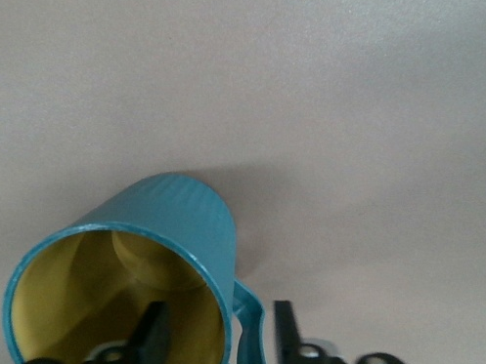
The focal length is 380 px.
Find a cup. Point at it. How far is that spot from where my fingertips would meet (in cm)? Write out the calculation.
Where the fingertips would meet: pixel (220, 319), depth ≈ 16.4 cm
Cup: pixel (91, 302), depth ≈ 18.4 cm
Ahead = object depth - fingertip depth = 18.4 - 16.4 = 2.0 cm
Right of the fingertips ≈ -6.4 cm
Down from the fingertips ≈ -0.1 cm
Total distance = sqrt(ahead^2 + right^2 + down^2) = sqrt(2.0^2 + (-6.4)^2 + (-0.1)^2) = 6.7 cm
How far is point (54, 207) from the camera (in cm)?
22.2
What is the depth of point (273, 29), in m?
0.199
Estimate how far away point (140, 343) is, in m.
0.126
